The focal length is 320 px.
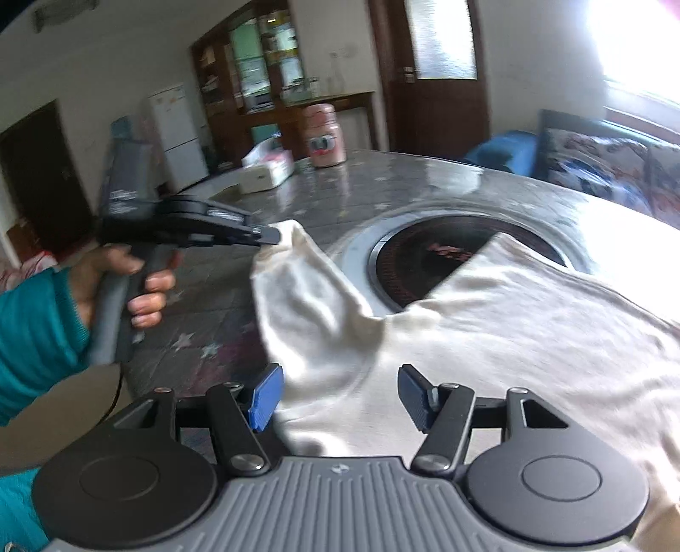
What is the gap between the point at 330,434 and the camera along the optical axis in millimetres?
181

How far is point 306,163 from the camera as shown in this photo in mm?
764

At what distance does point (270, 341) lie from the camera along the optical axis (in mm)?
263

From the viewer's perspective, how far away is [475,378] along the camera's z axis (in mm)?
201

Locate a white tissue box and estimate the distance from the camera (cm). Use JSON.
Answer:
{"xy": [266, 168], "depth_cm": 59.6}

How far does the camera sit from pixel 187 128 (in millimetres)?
3303

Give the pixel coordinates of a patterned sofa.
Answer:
(603, 161)

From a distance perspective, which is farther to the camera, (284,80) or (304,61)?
(284,80)

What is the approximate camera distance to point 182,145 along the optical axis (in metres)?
3.349

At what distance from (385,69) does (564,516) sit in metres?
2.605

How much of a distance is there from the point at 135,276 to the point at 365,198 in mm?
379

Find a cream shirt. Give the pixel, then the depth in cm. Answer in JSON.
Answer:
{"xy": [489, 322], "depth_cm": 24.6}

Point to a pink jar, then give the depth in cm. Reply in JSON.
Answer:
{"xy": [324, 136], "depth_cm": 65.3}

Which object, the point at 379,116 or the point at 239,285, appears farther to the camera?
the point at 379,116

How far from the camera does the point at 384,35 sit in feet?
5.847

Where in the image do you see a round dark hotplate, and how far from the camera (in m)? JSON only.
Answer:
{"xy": [429, 258], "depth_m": 0.342}

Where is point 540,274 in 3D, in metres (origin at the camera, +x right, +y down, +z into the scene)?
(0.208, -0.021, 0.281)

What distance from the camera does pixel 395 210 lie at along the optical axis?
0.447 meters

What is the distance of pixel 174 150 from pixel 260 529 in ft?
14.056

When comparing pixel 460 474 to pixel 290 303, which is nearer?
pixel 460 474

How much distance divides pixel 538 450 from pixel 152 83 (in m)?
4.844

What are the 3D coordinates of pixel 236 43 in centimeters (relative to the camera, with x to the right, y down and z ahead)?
(-131.2, -319.8, 292.3)

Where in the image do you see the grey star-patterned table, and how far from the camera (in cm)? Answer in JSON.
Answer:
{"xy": [373, 186], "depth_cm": 54.0}
